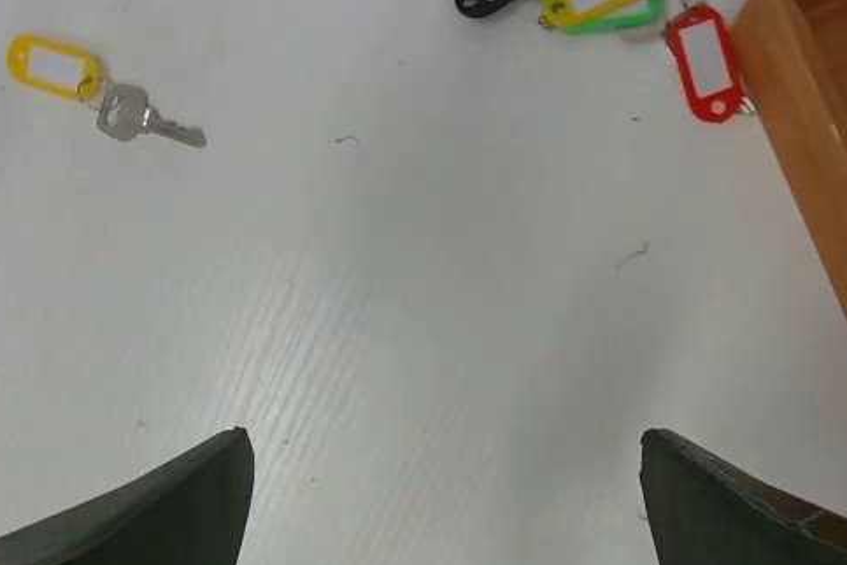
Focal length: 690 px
On which side of the yellow tag at (51, 65) does the gripper appear in the picture, right or left? right
Quick check: if the gripper pushes 0.38 m straight ahead, do the fingertips go beyond the yellow tag at (51, 65)? (Y/N) Y
